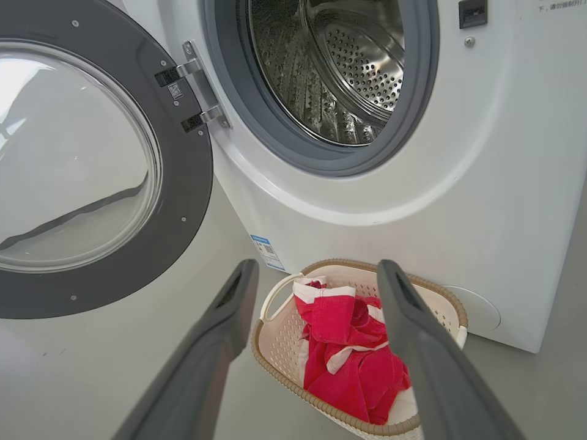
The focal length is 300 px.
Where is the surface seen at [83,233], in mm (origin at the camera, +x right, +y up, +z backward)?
(-324, -22, -475)

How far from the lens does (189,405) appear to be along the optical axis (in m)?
0.058

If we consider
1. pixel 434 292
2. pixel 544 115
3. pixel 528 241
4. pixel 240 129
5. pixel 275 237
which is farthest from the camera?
pixel 275 237

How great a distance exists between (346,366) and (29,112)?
0.577m

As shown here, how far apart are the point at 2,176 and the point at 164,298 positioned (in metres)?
0.597

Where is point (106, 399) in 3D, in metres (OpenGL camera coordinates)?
(-0.434, -0.415, -0.671)

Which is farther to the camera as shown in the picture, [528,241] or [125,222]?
[125,222]

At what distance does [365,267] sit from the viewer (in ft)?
1.720

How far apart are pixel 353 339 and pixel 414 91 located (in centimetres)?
35.0

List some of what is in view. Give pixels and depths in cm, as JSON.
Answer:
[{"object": "washing machine", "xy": [498, 184], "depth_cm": 30.6}, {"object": "cream basket", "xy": [278, 342], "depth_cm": 51.7}]

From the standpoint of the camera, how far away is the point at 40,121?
42.3cm

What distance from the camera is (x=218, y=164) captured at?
2.103 ft

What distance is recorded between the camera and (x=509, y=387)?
0.411 m

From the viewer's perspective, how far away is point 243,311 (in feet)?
0.283

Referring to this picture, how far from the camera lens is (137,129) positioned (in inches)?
18.84

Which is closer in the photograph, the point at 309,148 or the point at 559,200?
the point at 559,200

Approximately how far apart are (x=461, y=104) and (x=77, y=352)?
42.96 inches

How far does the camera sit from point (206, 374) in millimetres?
66
